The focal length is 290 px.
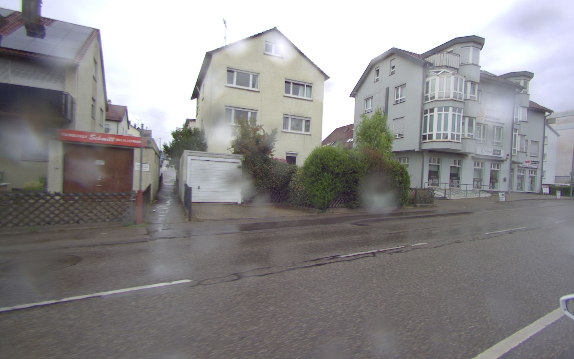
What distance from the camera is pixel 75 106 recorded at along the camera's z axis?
621 inches

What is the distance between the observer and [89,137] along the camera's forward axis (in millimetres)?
11893

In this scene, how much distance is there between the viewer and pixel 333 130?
67300 mm

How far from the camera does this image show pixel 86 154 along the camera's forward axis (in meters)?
12.1

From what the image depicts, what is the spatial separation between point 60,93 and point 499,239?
1950 centimetres

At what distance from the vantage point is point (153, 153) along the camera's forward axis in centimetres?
1677

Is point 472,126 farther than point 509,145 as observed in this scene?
No

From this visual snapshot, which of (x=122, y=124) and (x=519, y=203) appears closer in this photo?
(x=519, y=203)

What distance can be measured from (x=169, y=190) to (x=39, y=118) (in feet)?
27.6

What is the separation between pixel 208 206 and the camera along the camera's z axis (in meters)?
12.6

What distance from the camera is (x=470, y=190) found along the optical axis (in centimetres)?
2479

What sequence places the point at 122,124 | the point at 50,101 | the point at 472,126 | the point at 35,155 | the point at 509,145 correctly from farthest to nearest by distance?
the point at 122,124 > the point at 509,145 > the point at 472,126 > the point at 35,155 > the point at 50,101

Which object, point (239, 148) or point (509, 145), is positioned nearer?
point (239, 148)

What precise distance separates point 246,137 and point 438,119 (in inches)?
616

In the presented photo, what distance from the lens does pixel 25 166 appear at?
1464cm

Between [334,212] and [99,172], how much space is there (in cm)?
995

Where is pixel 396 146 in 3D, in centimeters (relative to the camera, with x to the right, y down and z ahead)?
(938, -293, 2573)

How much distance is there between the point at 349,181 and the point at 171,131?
13.7 meters

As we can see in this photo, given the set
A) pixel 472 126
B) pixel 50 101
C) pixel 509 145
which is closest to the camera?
pixel 50 101

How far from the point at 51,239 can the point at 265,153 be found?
32.4ft

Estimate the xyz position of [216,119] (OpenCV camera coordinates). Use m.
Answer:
(-5.16, -4.26, 21.02)

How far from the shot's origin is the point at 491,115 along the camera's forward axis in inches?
1057

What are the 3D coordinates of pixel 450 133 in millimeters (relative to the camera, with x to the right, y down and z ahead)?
(13286, -3843, 24278)
